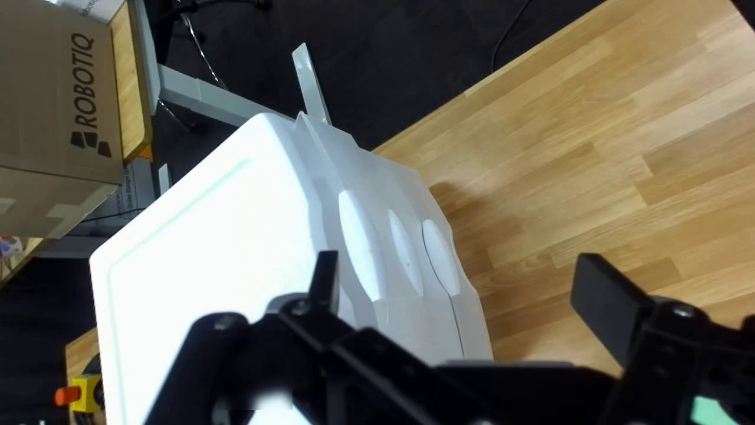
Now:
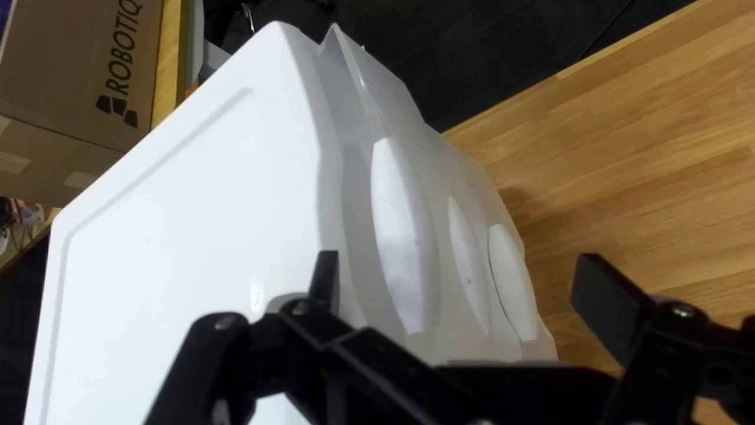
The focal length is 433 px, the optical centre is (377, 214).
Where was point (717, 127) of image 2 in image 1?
[572, 129]
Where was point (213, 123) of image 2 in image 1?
[223, 181]
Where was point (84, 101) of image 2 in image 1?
[59, 139]
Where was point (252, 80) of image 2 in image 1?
[249, 154]
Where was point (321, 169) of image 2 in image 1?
[307, 213]
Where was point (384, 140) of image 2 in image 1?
[344, 192]
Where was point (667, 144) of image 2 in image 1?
[542, 143]
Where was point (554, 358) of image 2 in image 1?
[479, 307]
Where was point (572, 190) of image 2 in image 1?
[483, 181]
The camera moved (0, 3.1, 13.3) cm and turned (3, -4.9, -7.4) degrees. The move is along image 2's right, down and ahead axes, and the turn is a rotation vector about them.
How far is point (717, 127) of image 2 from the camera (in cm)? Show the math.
In image 1: (572, 129)
Lens distortion: small
Corrected for the turn = (572, 129) rotated by (-3, 4.9, 7.4) degrees = (625, 178)
Disparity in x = 625 - 717 = -92 px
Pixels from centre = 625 - 377 = 248 px
Depth = (focal length · move right - pixels from centre · move ahead) / disparity = (433 · 0 - 248 · 13.3) / (-92) = (0 - 3298.4) / (-92) = -3298.4 / (-92) = 35.9 cm
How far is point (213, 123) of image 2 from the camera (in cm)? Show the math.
In image 1: (223, 181)
Lens distortion: small
Corrected for the turn = (223, 181) rotated by (-3, 4.9, 7.4) degrees = (268, 188)
Disparity in y = 188 - 123 = 65 px
Pixels from centre = 188 - 214 = -26 px
Depth = (focal length · move down - pixels from centre · move ahead) / disparity = (433 · 3.1 - (-26) · 13.3) / 65 = (1342.3 - (-345.8)) / 65 = 1688.1 / 65 = 26.0 cm
